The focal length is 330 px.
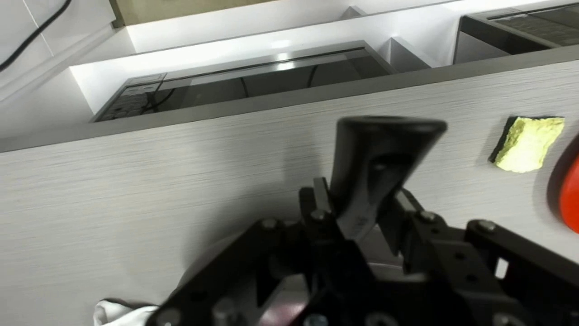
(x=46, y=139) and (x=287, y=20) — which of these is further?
(x=287, y=20)

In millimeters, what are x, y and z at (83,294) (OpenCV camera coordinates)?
(-297, 191, 480)

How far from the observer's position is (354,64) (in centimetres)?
58.7

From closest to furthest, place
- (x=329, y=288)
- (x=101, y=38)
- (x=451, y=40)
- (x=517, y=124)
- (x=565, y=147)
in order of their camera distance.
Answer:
(x=329, y=288) → (x=517, y=124) → (x=565, y=147) → (x=451, y=40) → (x=101, y=38)

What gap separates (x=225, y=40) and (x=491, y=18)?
1.721 ft

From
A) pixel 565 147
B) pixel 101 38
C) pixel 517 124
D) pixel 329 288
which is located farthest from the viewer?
pixel 101 38

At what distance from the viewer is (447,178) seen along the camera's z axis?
1.322 feet

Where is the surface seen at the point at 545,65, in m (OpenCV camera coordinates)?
(0.254, -0.096, 0.328)

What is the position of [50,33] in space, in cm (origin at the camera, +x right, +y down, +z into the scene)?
(-52.2, -28.3, 72.7)

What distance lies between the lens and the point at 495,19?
624 mm

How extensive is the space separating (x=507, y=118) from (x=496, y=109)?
0.061 ft

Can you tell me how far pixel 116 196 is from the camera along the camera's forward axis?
0.388 m

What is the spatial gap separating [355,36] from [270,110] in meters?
0.455

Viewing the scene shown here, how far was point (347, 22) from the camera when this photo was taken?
2.274ft

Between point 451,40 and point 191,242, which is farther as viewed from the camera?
point 451,40

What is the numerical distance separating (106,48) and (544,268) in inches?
41.00

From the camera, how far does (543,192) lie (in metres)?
0.423

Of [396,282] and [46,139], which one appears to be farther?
[46,139]

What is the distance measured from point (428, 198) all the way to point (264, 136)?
0.736 ft

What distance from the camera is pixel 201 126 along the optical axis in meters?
0.345

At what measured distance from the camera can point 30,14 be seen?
0.674 meters

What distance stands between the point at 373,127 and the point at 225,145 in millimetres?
261

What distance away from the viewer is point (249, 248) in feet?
0.348
